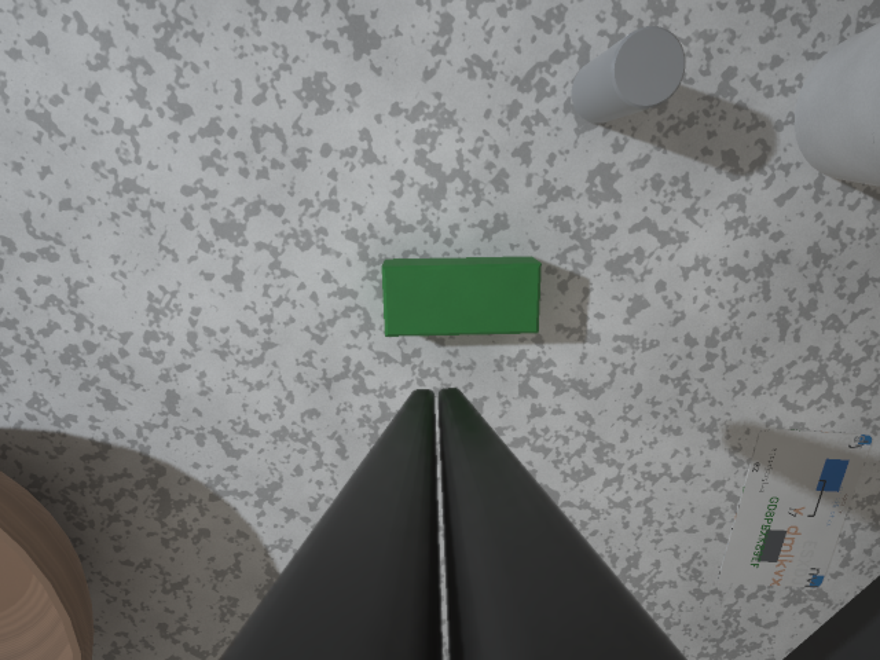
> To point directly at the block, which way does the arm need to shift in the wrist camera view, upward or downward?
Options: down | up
up
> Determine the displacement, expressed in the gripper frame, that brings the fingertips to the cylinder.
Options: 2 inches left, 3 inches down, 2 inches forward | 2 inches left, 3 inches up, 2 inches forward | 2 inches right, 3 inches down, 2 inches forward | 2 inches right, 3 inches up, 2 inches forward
2 inches right, 3 inches up, 2 inches forward
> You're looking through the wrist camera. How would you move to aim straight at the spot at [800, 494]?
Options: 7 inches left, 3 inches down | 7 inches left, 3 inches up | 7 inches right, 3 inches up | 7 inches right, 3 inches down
7 inches right, 3 inches down
